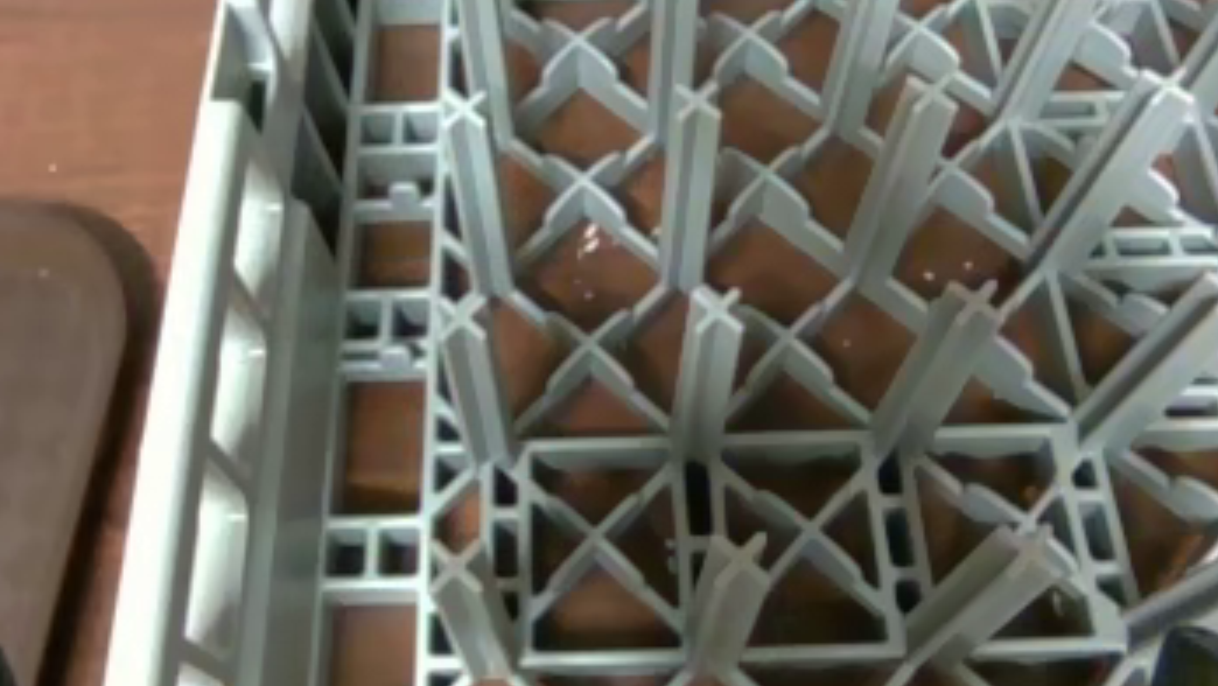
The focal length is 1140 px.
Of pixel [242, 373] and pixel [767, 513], pixel [242, 373] is higher.
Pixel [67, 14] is 0mm above the work surface.
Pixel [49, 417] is 0mm above the work surface.
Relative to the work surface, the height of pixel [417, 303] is 15mm.
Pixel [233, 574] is 64mm above the work surface.
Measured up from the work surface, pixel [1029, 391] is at 16mm.
